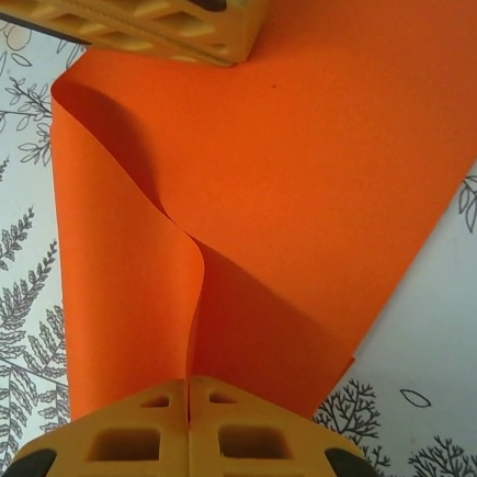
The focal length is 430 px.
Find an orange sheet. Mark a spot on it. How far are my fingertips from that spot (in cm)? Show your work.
Where the fingertips would meet: pixel (189, 401), depth ≈ 9.4 cm
Orange sheet: pixel (259, 197), depth ≈ 9.9 cm
Forward = object depth - fingertip depth = 9.9 - 9.4 = 0.5 cm
Right of the fingertips ≈ 1.6 cm
Down from the fingertips ≈ -4.5 cm
Straight-line distance = √(forward² + right² + down²) = √(0.5² + 1.6² + (-4.5)²) = 4.8 cm
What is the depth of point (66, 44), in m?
0.125
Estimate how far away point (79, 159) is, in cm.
11.3
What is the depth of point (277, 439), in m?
0.071
